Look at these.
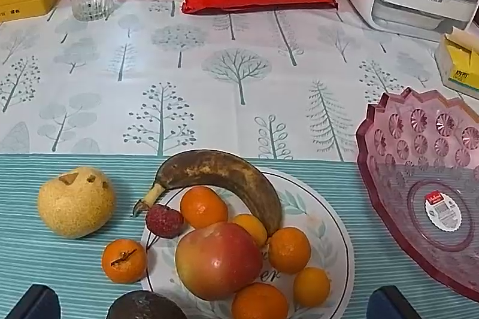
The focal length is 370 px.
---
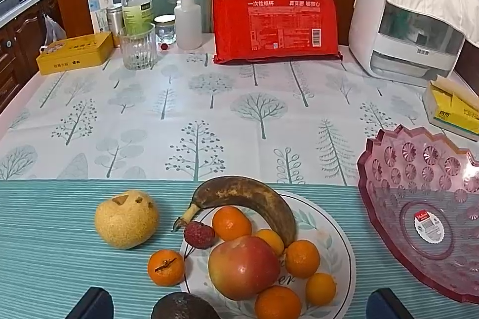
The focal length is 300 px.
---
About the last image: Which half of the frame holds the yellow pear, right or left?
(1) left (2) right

1

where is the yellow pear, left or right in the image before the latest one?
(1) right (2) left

2

